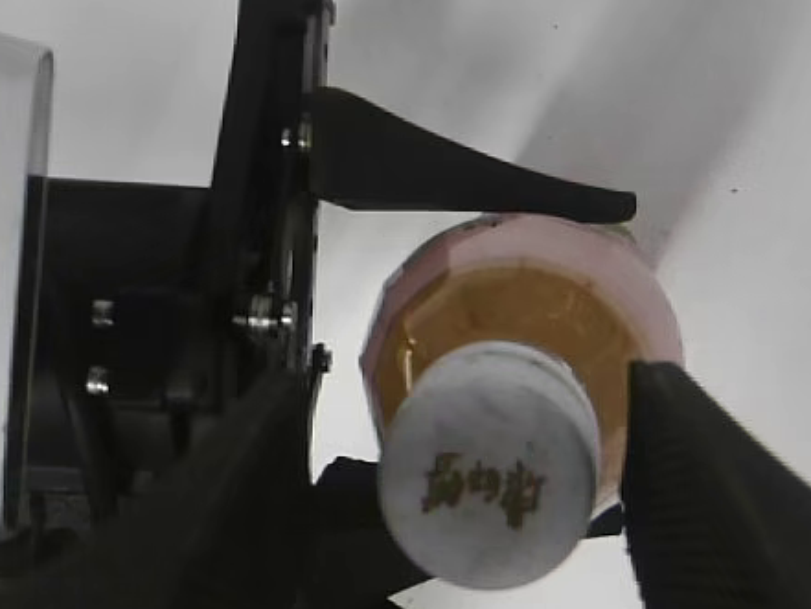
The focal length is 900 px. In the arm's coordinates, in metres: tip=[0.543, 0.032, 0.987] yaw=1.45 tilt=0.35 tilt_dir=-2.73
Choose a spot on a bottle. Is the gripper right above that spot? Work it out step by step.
Bottle: pixel (512, 326)
Going straight down, the gripper lands at: (467, 436)
Error right in the picture: about 0.002 m
Error up in the picture: about 0.007 m
Picture right, in the arm's axes = (cos(yaw), sin(yaw)) = (cos(1.45), sin(1.45)) = (0.121, 0.993)
Picture up, in the arm's axes = (-sin(yaw), cos(yaw)) = (-0.993, 0.121)
Move = error right * picture right + error up * picture up = 0.002 * (0.121, 0.993) + 0.007 * (-0.993, 0.121) = (-0.007, 0.003) m
Target = tip + move = (0.543, 0.032) + (-0.007, 0.003) = (0.536, 0.035) m
Distance to move = sqrt((-0.007)^2 + 0.003^2) = 0.008 m
Lined up (within 0.02 m)? 0.008 < 0.02, so yes
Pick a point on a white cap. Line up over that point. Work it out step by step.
White cap: pixel (491, 446)
Going straight down, the gripper lands at: (467, 436)
Error right in the picture: about 0.004 m
Error up in the picture: about 0.000 m
Picture right, in the arm's axes = (cos(yaw), sin(yaw)) = (cos(1.45), sin(1.45)) = (0.121, 0.993)
Picture up, in the arm's axes = (-sin(yaw), cos(yaw)) = (-0.993, 0.121)
Move = error right * picture right + error up * picture up = 0.004 * (0.121, 0.993) + 0.000 * (-0.993, 0.121) = (0.000, 0.004) m
Target = tip + move = (0.543, 0.032) + (0.000, 0.004) = (0.543, 0.036) m
Distance to move = sqrt(0.000^2 + 0.004^2) = 0.004 m
Already lined up (within 0.02 m)? 0.004 < 0.02, so yes
